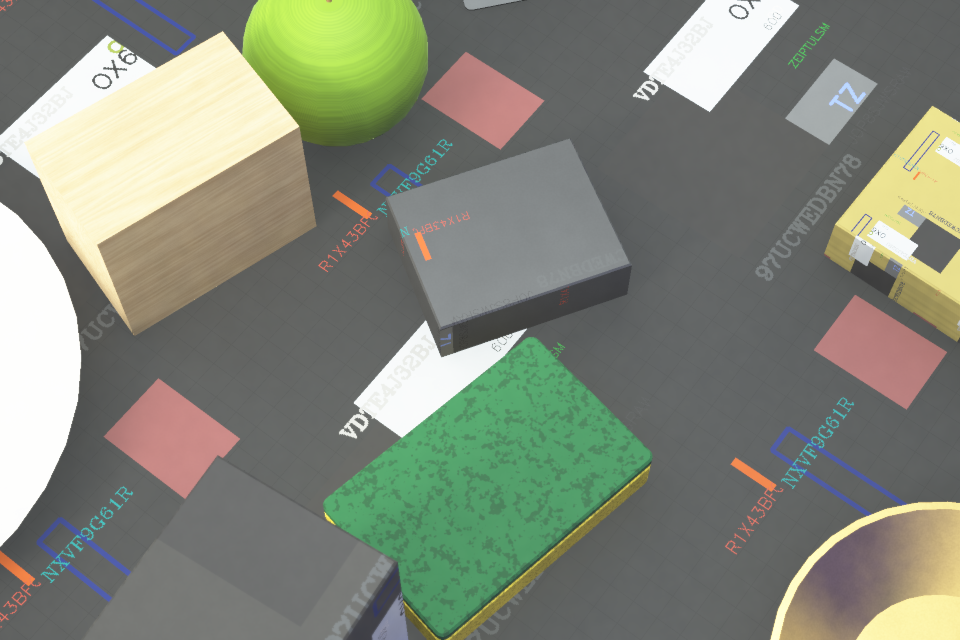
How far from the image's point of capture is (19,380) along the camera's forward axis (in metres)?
0.697

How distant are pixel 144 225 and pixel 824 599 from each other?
30.5cm

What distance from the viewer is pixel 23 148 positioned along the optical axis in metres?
0.763

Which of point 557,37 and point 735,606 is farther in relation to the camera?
point 557,37

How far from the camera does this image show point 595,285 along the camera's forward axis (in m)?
0.708

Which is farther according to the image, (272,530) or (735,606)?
(735,606)

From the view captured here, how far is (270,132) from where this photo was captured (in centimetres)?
67.2

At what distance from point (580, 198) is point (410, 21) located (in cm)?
10.6

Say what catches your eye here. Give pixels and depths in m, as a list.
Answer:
- box (507, 246): 0.707 m
- block (177, 181): 0.662 m

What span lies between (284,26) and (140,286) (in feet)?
0.413

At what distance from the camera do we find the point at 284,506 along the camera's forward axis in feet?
1.661

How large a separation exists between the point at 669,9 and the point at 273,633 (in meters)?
0.422

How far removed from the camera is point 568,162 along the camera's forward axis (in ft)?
2.384

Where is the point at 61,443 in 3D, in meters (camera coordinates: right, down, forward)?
(-0.169, 0.050, 0.674)

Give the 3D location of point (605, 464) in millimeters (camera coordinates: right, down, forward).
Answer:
(50, 58, 664)

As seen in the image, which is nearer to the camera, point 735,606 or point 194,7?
point 735,606

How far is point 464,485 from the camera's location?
0.660 meters

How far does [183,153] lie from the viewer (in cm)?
66.8
